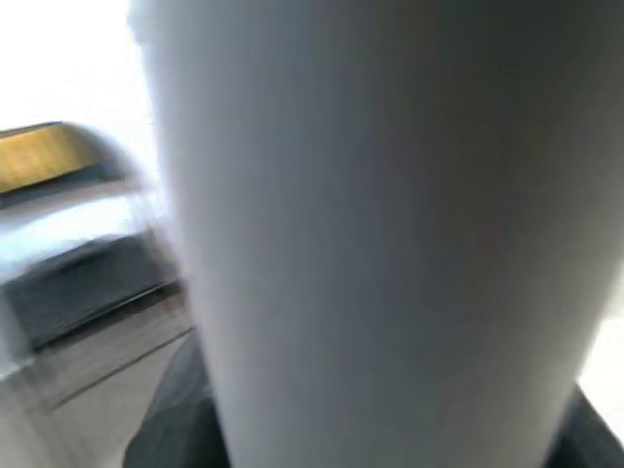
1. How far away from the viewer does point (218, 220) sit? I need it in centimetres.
Looks like 5.0 cm.
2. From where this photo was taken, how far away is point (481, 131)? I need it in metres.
Maybe 0.050 m.
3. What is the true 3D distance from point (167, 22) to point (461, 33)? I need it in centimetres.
About 3.3 cm apart.
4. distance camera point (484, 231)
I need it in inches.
The depth is 2.0 in.
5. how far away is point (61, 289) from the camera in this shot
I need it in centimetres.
Close to 81.7 cm.
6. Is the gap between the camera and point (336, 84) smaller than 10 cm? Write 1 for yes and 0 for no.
1
